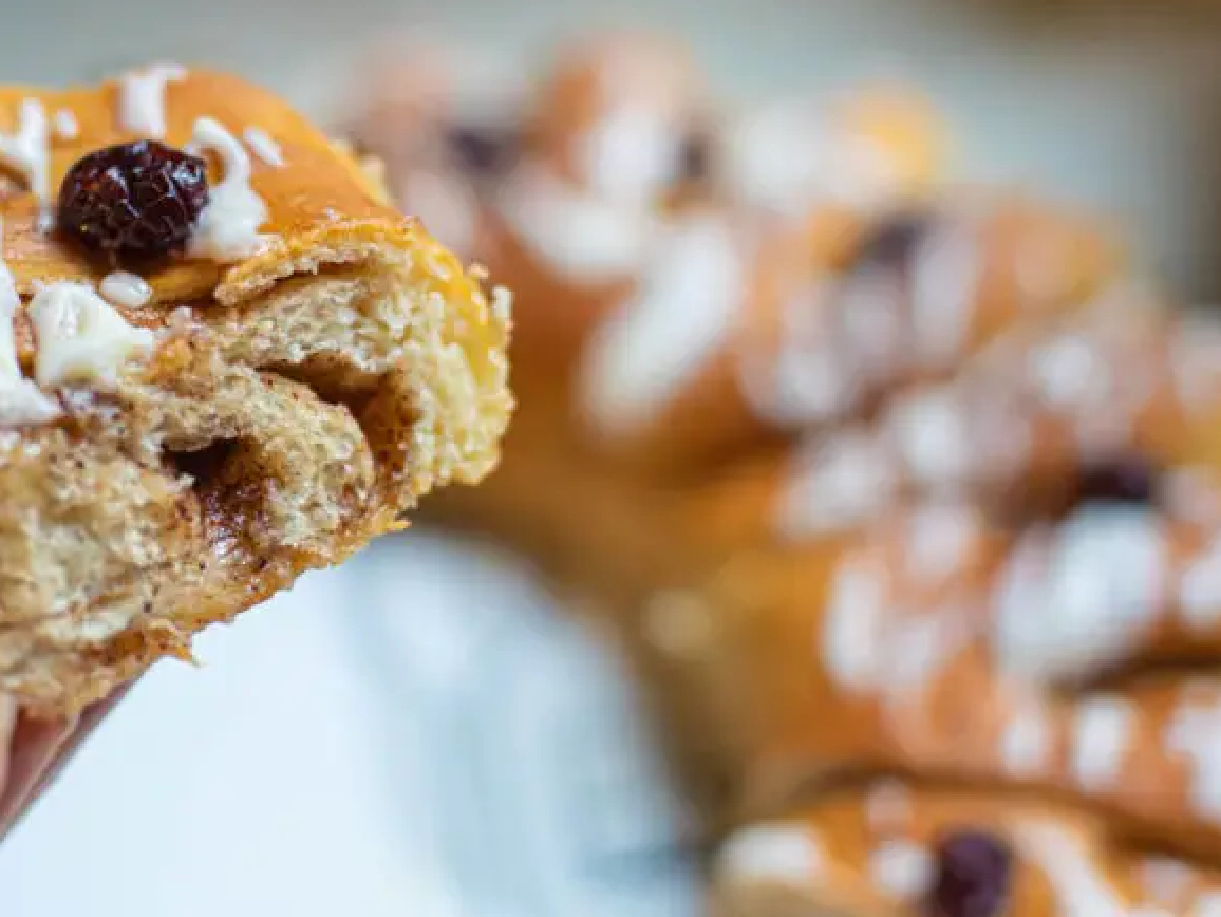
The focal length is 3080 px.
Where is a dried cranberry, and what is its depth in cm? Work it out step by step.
Position in the image: (134, 199)
Edge pixels: (62, 208), (208, 189)
Size in the image = sqrt((208 - 62)^2 + (208 - 189)^2) = 147 px
Real size: about 1.6 cm
Depth = focal length * real size / size in the image = 3080 * 1.6 / 147 = 33.5 cm
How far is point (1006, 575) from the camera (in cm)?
48.8
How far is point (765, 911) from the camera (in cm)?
46.0
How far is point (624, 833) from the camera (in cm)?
48.3
